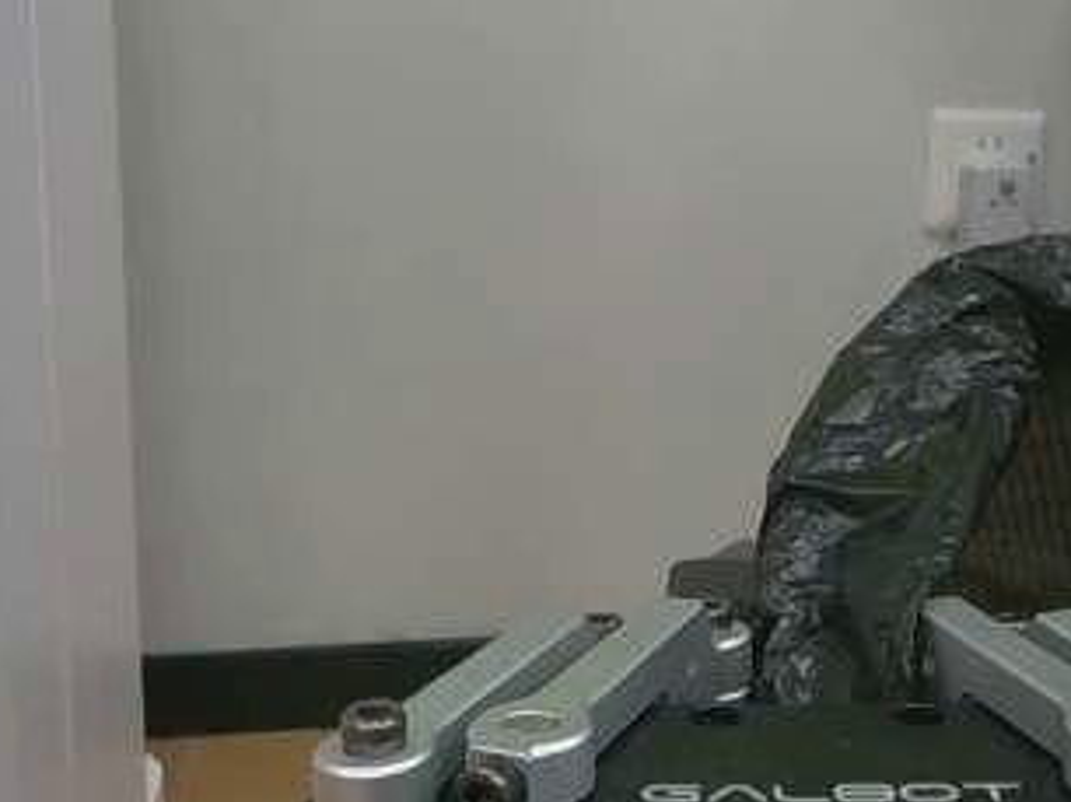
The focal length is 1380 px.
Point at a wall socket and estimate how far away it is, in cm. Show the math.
Position in the image: (985, 152)
Edges: (929, 178), (1044, 178)
Apparent size = 1044 − 929 = 115 px
True size ≈ 8.3 cm
Depth = focal length × true size ÷ apparent size = 1380 × 8.3 ÷ 115 = 99.6 cm
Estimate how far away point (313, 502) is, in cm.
92.6
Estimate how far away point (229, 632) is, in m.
0.933
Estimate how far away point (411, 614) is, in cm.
95.6
